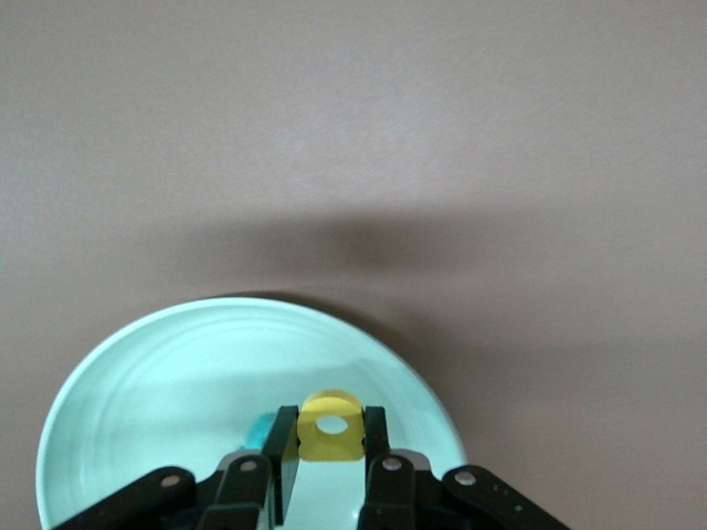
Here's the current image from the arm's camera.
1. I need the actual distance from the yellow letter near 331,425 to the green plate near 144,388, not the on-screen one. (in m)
Approximately 0.107 m.
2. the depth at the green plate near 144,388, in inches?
8.1 in from the camera.
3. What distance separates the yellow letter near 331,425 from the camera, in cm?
The depth is 15.4 cm.
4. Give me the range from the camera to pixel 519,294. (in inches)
Roughly 7.9 in.
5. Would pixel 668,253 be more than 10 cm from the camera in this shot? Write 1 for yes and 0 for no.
1
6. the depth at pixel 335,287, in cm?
The depth is 20.2 cm.
